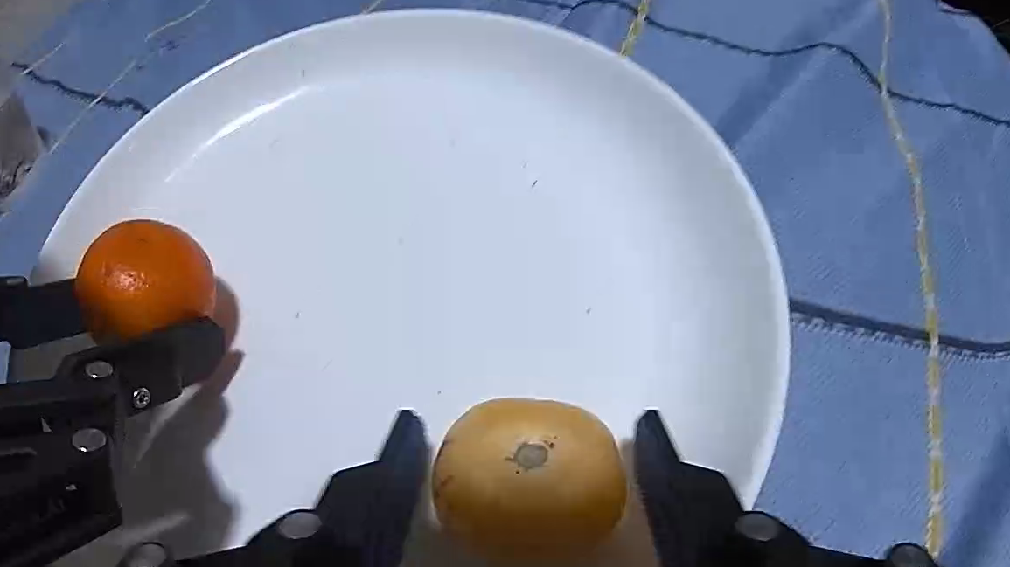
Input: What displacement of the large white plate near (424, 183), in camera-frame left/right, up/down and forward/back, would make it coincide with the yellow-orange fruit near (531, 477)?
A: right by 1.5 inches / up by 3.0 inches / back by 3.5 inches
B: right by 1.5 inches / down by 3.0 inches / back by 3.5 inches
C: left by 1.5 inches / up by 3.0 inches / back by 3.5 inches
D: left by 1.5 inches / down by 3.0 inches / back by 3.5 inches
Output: B: right by 1.5 inches / down by 3.0 inches / back by 3.5 inches
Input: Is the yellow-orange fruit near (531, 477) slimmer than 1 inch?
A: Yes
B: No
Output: B: No
